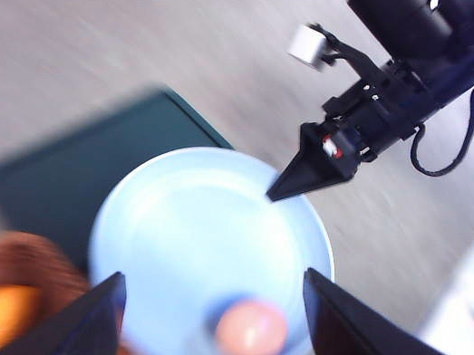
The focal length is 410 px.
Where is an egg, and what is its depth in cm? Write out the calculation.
Pixel: (252, 327)
Edge pixels: (215, 332), (286, 332)
Size in pixels = 286 - 215 = 71 px
Actual size: about 5.1 cm
Depth = focal length * actual size / size in pixels = 410 * 5.1 / 71 = 29.5 cm
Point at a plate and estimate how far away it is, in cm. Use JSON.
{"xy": [196, 235], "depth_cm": 33.9}
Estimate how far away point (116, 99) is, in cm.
55.8
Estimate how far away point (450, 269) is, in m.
0.500
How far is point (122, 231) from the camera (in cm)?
31.8
